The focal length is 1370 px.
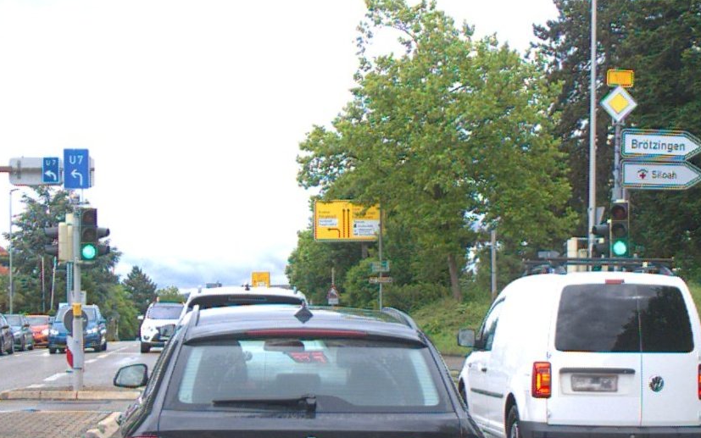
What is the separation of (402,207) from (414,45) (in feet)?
48.4

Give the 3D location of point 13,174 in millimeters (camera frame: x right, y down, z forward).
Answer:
(-10276, -1312, 41419)

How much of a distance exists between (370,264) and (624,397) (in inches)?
2150

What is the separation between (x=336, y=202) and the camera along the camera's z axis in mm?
70634

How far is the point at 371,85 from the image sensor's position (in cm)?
5518

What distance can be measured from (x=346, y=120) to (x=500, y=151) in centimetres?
653

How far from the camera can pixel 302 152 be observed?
5864cm

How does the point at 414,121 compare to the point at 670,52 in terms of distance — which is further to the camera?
the point at 670,52

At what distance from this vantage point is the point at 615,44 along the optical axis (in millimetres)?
74065

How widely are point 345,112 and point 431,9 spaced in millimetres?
5347

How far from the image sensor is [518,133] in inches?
2191

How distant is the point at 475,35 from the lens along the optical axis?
57.8 meters

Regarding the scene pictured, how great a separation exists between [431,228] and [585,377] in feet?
146

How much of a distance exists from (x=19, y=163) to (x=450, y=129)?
57.1ft

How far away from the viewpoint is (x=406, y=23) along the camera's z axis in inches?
2240

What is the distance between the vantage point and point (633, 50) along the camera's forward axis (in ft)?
209

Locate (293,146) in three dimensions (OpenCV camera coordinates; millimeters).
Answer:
(-2483, -2957, 59413)

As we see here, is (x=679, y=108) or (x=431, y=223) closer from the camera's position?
(x=431, y=223)

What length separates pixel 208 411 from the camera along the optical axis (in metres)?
5.59

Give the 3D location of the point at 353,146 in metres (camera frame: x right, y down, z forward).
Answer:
(0.08, -2.72, 54.56)

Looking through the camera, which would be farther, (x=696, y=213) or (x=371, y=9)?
(x=696, y=213)
